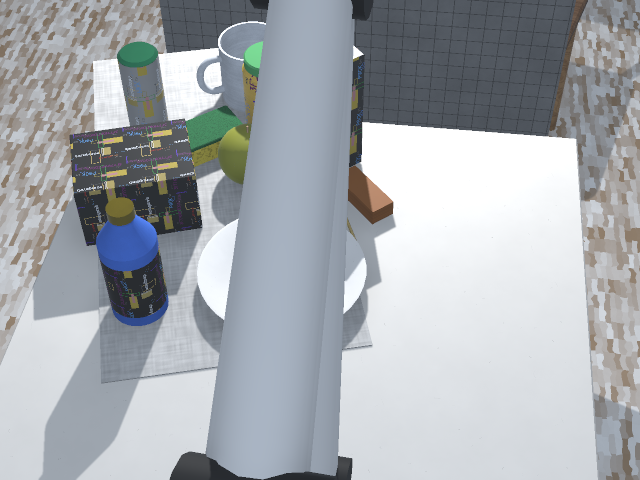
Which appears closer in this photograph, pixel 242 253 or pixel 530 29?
pixel 242 253

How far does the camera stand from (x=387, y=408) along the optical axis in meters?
1.096

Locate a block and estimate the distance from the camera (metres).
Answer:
[368, 197], 1.286 metres

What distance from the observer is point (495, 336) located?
116.1cm

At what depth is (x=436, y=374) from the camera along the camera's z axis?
112.6cm

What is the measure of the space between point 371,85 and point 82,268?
2.383 ft

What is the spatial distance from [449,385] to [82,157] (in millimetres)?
520

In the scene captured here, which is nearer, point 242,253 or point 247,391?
point 247,391

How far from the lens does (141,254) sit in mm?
1095

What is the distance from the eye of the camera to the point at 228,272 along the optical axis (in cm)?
121.9

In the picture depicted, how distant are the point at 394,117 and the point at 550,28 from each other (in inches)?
12.71

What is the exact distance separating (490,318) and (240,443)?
78.5cm

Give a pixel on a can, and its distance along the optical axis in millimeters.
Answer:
(142,83), 1315 millimeters

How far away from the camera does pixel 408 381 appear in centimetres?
111.9

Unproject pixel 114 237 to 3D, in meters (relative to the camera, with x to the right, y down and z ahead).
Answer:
(-0.220, -0.003, 1.085)

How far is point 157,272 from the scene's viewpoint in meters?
1.134

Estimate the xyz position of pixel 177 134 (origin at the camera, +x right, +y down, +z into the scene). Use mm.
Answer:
(-178, -132, 1265)

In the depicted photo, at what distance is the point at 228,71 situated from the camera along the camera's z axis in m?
1.394

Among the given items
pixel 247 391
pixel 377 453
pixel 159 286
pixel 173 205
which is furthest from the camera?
pixel 173 205
